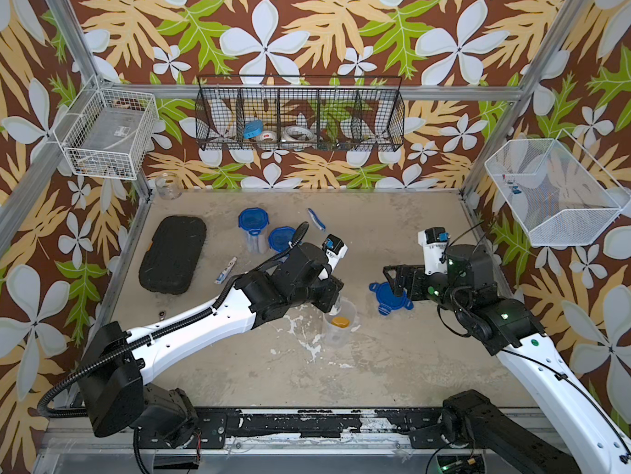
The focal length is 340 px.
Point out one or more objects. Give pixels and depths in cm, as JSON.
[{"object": "blue lid", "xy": [253, 220], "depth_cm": 97.8}, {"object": "black wire basket", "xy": [249, 113], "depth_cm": 99.5}, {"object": "white wire basket", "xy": [104, 131], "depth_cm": 87.7}, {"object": "black base rail", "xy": [253, 427], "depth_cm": 76.7}, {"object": "white mesh basket", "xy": [560, 195], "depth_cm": 83.2}, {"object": "glass jar corner", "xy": [169, 185], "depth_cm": 123.7}]
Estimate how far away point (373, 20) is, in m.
0.821
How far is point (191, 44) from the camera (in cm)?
86.3
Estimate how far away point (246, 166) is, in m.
1.191
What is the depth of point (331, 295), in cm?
66.5
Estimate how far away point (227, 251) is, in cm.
107.4
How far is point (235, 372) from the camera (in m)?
0.848
